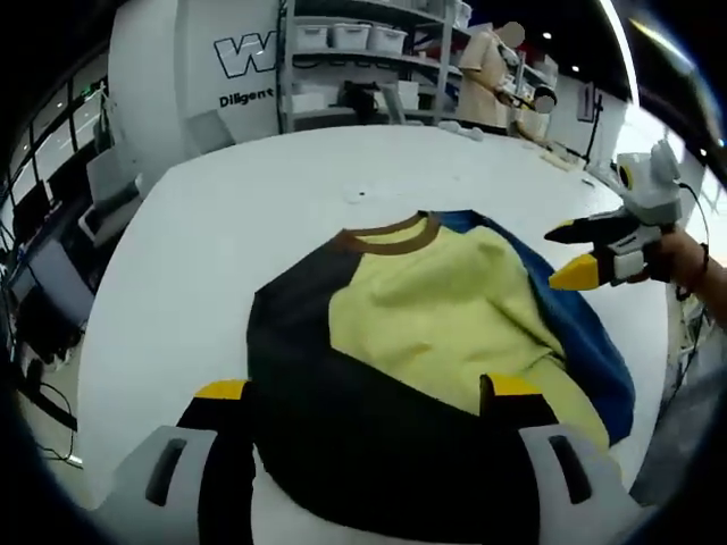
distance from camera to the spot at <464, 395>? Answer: 15.8 centimetres.
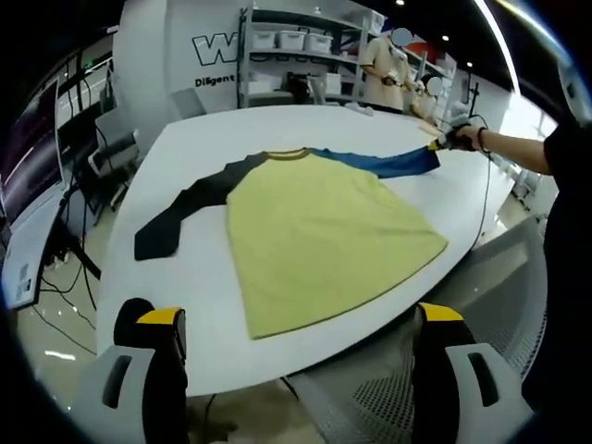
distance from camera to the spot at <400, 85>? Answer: 123.0 centimetres.
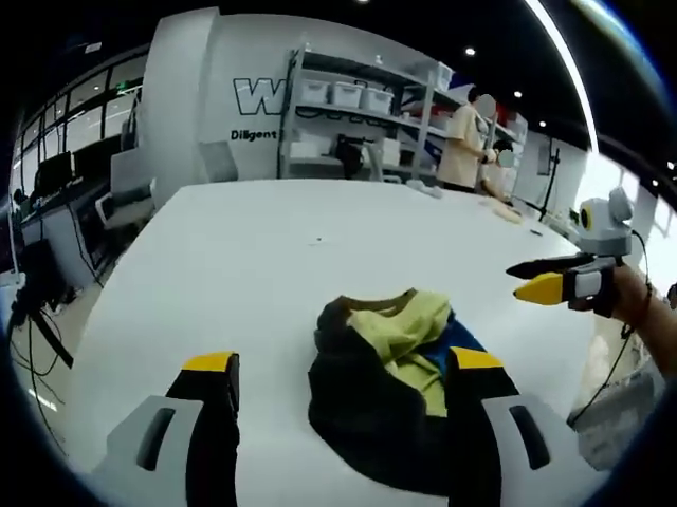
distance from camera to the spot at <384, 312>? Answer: 31.4 centimetres.
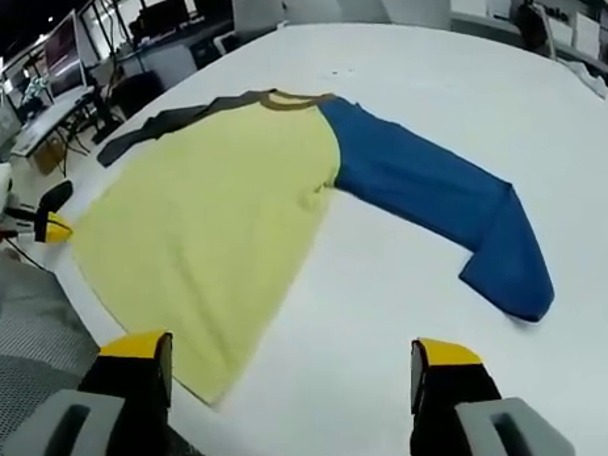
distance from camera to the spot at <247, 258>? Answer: 24.8 centimetres.
